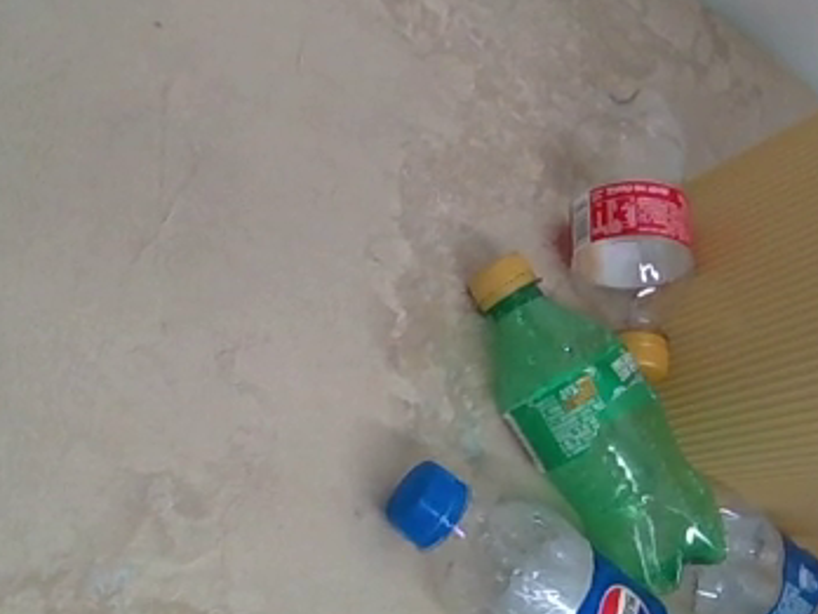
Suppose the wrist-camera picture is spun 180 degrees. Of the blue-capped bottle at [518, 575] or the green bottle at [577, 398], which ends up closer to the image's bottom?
the green bottle
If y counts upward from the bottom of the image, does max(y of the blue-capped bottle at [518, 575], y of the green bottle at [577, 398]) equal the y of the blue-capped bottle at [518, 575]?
no
